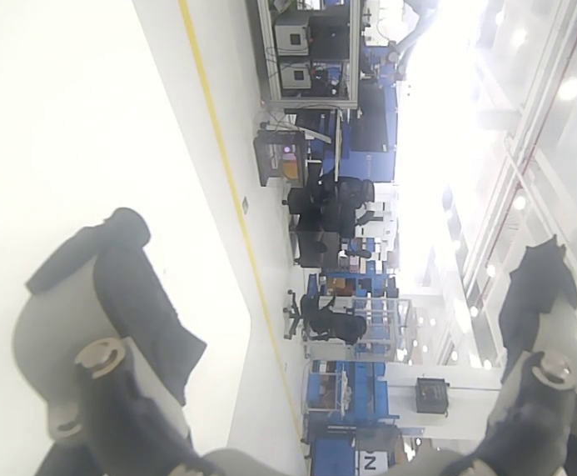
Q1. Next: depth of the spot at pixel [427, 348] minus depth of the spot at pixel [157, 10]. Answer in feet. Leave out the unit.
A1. 17.7

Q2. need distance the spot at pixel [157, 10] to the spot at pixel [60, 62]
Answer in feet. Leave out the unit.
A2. 5.6

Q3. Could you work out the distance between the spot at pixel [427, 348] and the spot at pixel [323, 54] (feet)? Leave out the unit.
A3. 19.9

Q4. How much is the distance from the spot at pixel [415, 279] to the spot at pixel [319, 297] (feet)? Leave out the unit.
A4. 7.9

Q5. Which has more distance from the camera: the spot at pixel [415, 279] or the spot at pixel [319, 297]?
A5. spot at pixel [415, 279]

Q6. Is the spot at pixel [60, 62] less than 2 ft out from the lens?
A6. yep

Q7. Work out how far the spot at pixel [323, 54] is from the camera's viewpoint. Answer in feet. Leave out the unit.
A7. 10.6

